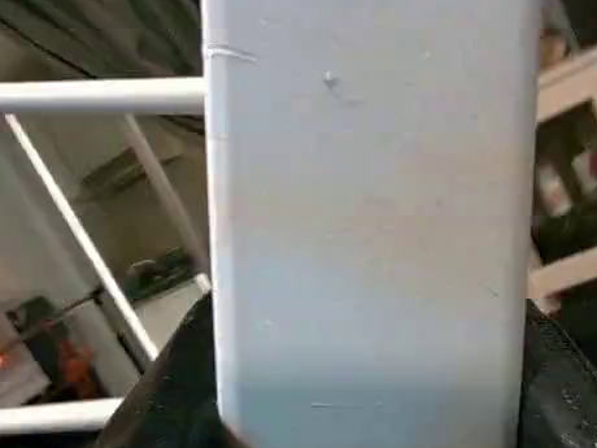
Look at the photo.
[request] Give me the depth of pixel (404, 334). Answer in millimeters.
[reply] approx. 74 mm
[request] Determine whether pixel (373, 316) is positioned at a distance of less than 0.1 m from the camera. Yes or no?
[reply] yes
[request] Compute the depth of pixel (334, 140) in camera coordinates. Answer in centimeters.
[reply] approx. 7.2 cm
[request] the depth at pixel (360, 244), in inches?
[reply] approx. 2.9 in
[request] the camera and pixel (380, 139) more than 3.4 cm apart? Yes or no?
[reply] yes
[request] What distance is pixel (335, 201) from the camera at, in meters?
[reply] approx. 0.073 m
